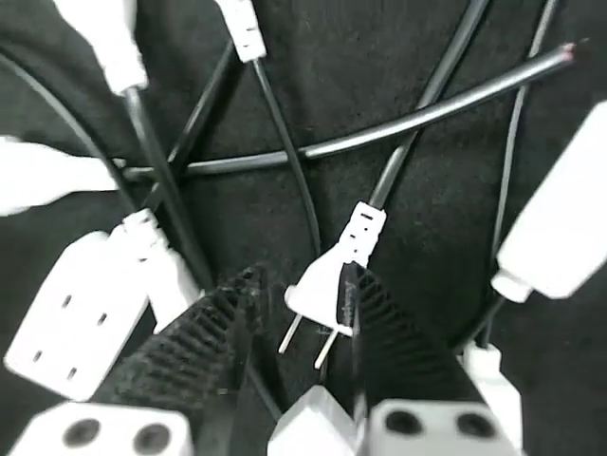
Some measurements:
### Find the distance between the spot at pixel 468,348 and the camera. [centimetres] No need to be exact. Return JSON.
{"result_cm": 15}

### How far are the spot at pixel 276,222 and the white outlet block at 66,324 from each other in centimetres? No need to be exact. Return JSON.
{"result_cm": 8}

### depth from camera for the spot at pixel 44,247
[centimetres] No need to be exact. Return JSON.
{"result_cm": 15}

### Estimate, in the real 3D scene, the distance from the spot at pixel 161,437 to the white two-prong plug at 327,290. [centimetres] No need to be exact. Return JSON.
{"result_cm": 8}

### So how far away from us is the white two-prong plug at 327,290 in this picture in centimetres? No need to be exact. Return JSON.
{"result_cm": 15}

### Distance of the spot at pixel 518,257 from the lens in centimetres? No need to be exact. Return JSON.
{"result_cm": 12}

